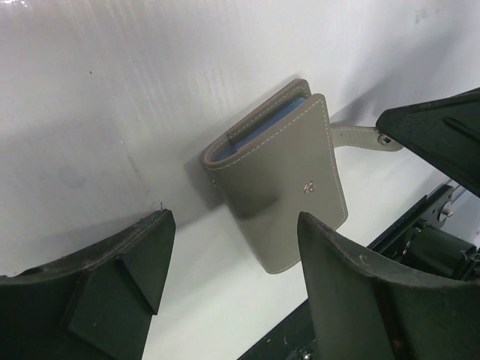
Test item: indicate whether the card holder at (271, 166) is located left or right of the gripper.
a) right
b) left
a)
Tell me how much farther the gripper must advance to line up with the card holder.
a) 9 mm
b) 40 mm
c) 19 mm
c)
